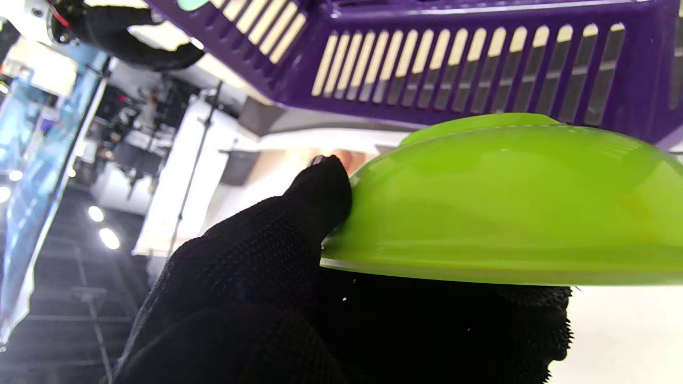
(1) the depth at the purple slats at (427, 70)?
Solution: Around 35.9 centimeters
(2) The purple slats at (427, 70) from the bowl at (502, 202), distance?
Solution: Around 33.0 centimeters
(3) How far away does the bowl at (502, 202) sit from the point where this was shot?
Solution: Around 7.9 centimeters
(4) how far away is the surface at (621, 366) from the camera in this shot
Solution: Around 34.1 centimeters
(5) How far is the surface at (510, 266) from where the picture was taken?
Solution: Around 7.4 centimeters
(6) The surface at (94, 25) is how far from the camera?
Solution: Around 37.0 centimeters
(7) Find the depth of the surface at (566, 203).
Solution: Around 7.5 centimeters
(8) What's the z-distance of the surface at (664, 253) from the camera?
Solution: Around 6.9 centimeters
